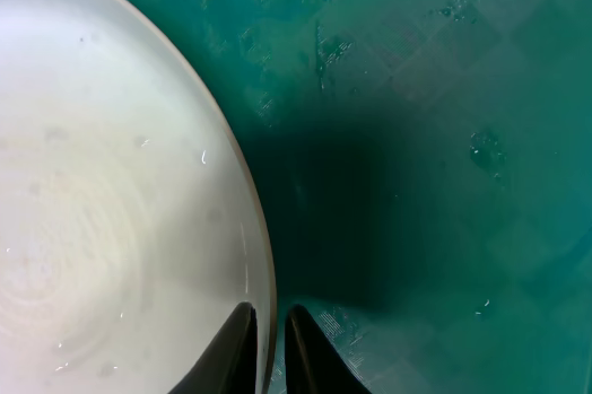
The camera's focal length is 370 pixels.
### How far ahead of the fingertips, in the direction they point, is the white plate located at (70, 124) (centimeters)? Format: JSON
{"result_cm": 3.6}

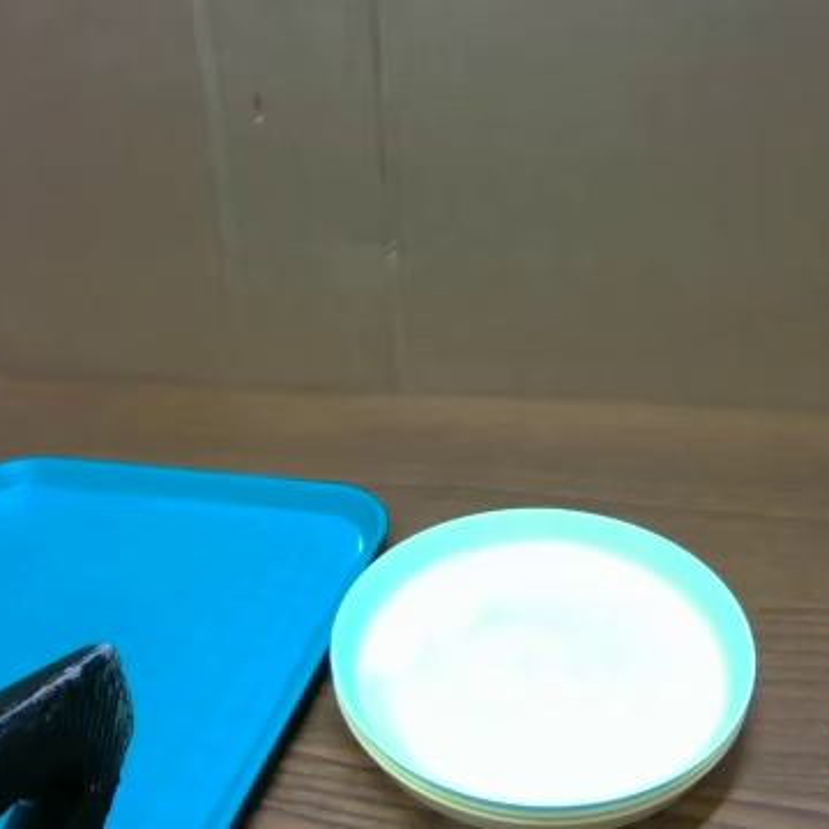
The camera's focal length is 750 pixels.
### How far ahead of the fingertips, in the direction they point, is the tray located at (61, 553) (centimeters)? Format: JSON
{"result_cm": 28.9}

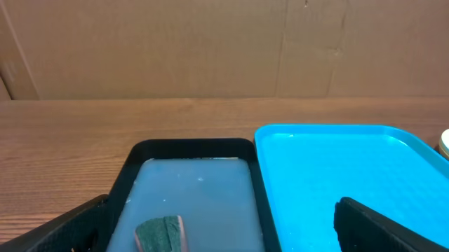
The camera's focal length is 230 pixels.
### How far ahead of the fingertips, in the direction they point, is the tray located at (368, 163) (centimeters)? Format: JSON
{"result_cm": 23.9}

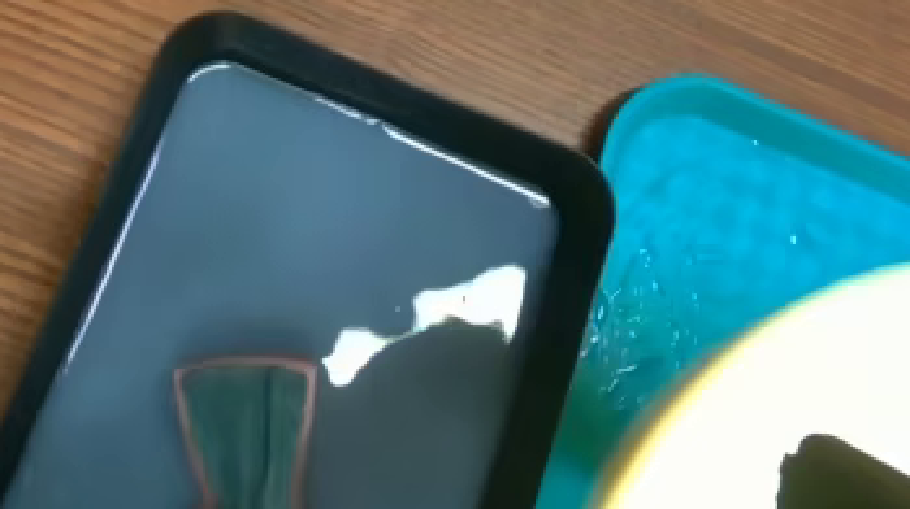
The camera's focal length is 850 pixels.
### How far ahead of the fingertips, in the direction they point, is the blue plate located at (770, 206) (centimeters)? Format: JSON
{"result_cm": 27.3}

